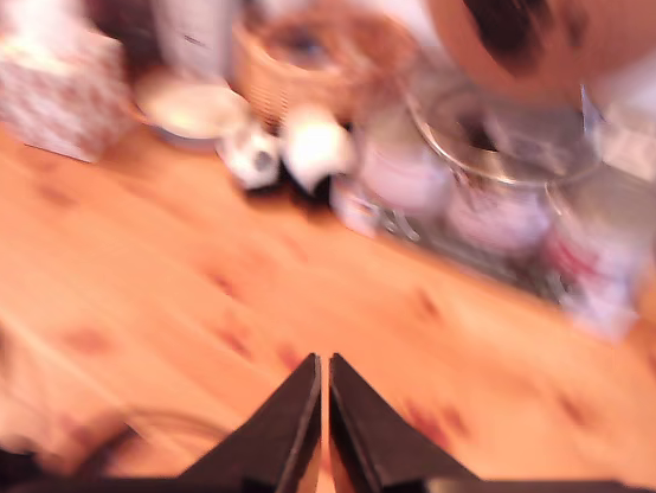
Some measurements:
the spot at (36, 264) depth from viewpoint = 21 inches.
the table located at (166, 267) depth estimate = 22 inches.
shallower of the panda toy located at (284, 154) and the spot at (325, 4) = The panda toy located at (284, 154).
nearer item, the spot at (83, 216) vs the spot at (599, 38) = The spot at (599, 38).
the spot at (634, 51) or the patterned box located at (53, 89) farther away = The patterned box located at (53, 89).
